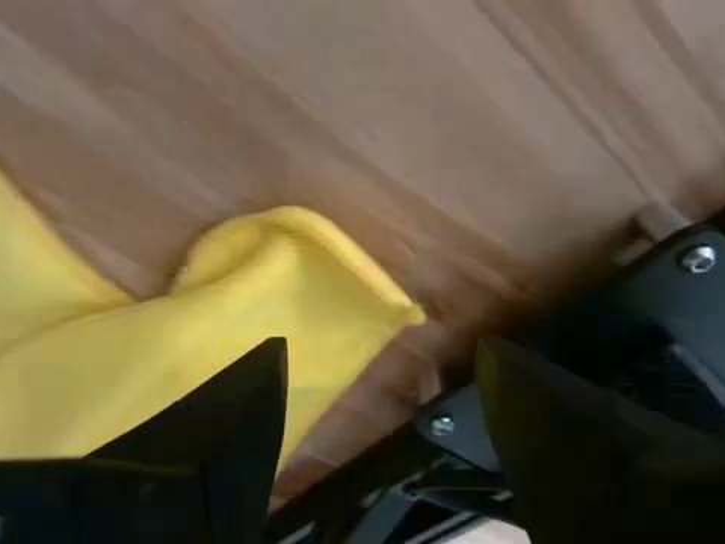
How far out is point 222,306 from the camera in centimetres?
16.2

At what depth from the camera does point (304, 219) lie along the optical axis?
15.4 centimetres

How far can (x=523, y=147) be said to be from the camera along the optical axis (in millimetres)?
154

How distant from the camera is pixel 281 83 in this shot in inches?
5.40

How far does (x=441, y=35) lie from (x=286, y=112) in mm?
48

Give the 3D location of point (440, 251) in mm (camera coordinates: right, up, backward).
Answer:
(27, 7, -176)

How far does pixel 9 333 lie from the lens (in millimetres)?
169

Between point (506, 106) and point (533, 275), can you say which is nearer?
point (506, 106)

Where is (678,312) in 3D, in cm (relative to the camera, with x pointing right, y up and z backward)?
(10.4, -1.3, -16.5)

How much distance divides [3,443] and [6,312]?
0.053 metres

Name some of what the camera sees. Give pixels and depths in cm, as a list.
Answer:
- black frame rail [695,333]: 17.1 cm

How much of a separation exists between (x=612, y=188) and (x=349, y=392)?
0.132 meters

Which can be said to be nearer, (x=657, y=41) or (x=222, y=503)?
(x=222, y=503)

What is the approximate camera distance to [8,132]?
0.139 m

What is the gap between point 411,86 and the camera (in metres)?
0.141

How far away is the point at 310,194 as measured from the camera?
0.159 m

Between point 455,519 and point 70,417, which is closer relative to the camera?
point 70,417

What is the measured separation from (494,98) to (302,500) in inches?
8.61
